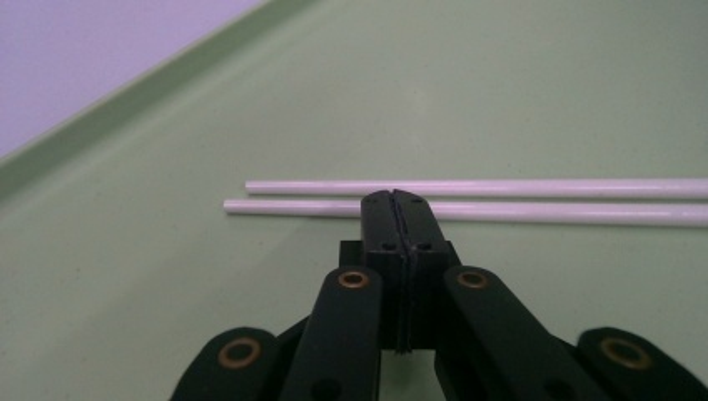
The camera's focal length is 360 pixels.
How far does the spot at pixel (x=683, y=329) sit from the spot at pixel (x=662, y=124), in cm? Roughly is fine. Format: JSON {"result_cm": 8}
The spot at pixel (x=647, y=208) and the spot at pixel (x=408, y=368): distance, in cm? Roughly is fine. Format: JSON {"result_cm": 10}
Say the depth of the spot at pixel (x=408, y=368). [cm] Roughly is fine. Format: JSON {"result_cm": 9}
The spot at pixel (x=662, y=124) is how far from the camera, in cm? Roughly is fine. Format: JSON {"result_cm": 14}
The spot at pixel (x=94, y=238) — depth, in cm? Roughly is fine. Format: JSON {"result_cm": 12}
